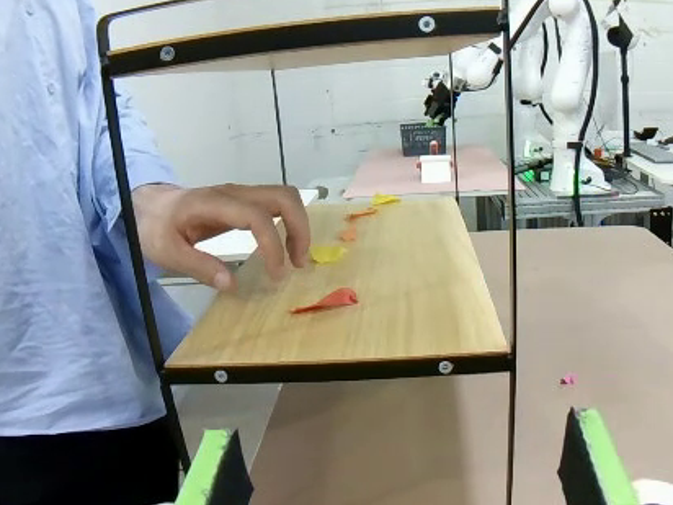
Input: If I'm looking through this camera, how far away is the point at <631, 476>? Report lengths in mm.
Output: It's about 412 millimeters away.
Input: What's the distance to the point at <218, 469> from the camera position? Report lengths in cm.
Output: That's 12.0 centimeters.
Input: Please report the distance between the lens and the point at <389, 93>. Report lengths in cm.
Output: I'd estimate 350.7 centimeters.
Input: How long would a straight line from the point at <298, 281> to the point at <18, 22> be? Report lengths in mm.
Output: My estimate is 339 millimeters.
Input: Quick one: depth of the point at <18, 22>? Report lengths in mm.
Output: The point at <18, 22> sits about 444 millimeters away.
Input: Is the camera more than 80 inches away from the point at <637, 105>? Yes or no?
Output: Yes
